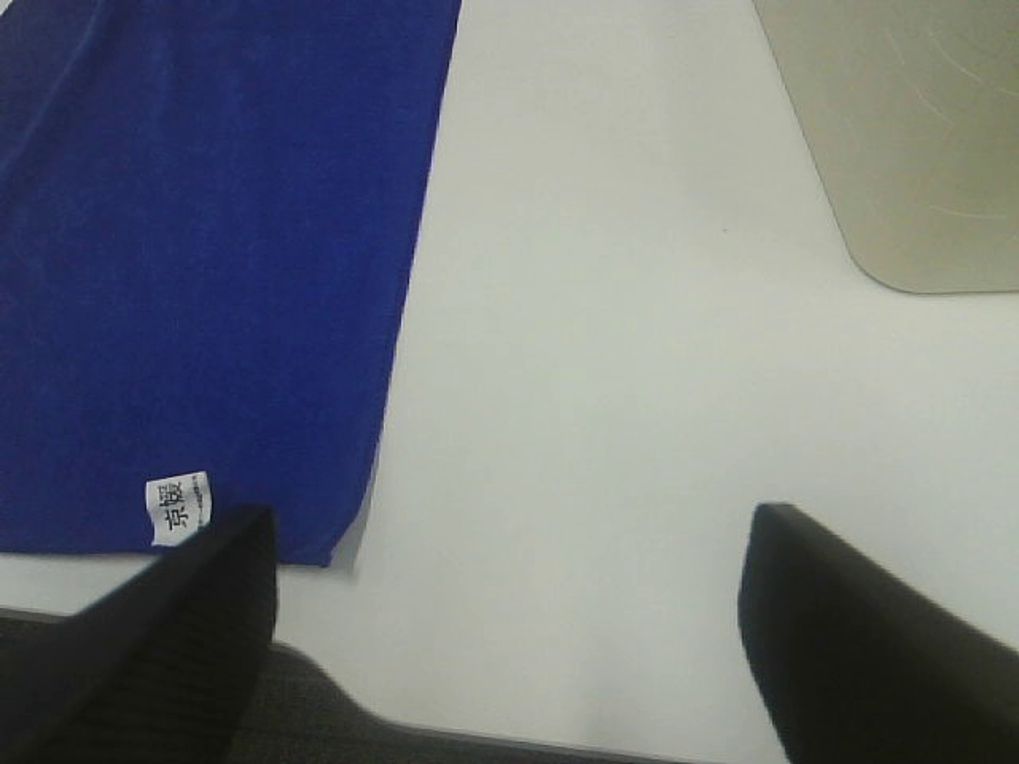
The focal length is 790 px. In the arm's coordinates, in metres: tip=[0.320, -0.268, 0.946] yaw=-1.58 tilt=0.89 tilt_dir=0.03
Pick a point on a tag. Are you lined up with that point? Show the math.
Tag: pixel (177, 510)
Going straight down, the gripper lands at: (528, 717)
Gap right in the image ≈ -0.148 m
Gap up in the image ≈ 0.083 m
Image right, in the arm's axes = (cos(yaw), sin(yaw)) = (cos(-1.58), sin(-1.58)) = (-0.009, -1.000)
Image up, in the arm's axes = (-sin(yaw), cos(yaw)) = (1.000, -0.009)
Move = gap right * image right + gap up * image up = -0.148 * (-0.009, -1.000) + 0.083 * (1.000, -0.009) = (0.084, 0.147) m
New position = tip + move = (0.320, -0.268) + (0.084, 0.147) = (0.404, -0.121) m
Length of the move = sqrt(0.084^2 + 0.147^2) = 0.169 m
Lined up (within 0.02 m)? 0.169 >= 0.02, so no
